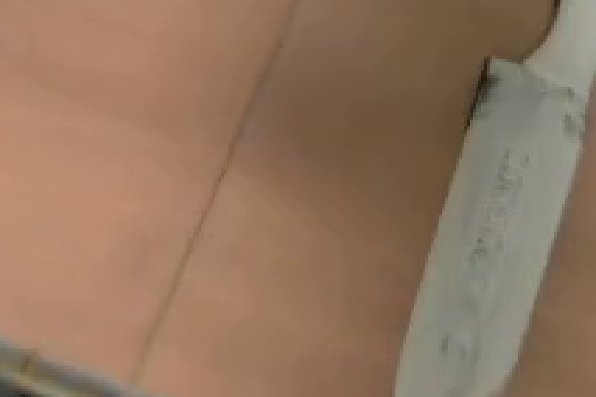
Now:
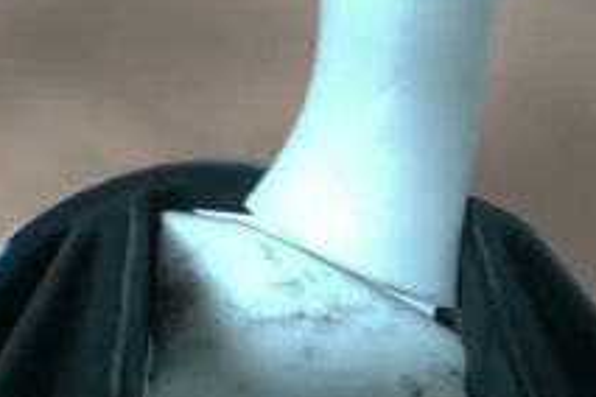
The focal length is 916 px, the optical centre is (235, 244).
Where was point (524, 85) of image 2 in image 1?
out of view
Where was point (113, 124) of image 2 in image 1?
out of view
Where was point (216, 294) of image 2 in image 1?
out of view
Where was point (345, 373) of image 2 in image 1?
out of view
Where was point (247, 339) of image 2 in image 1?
out of view
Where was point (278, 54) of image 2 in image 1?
out of view
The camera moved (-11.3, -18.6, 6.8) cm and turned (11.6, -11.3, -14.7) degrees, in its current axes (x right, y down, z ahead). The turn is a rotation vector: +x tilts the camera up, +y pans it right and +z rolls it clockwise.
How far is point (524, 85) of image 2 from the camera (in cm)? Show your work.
In image 1: out of view, so can't triangulate
Estimated depth: about 52.7 cm
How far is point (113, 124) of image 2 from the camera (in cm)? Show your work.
In image 1: out of view, so can't triangulate
Estimated depth: about 55.6 cm
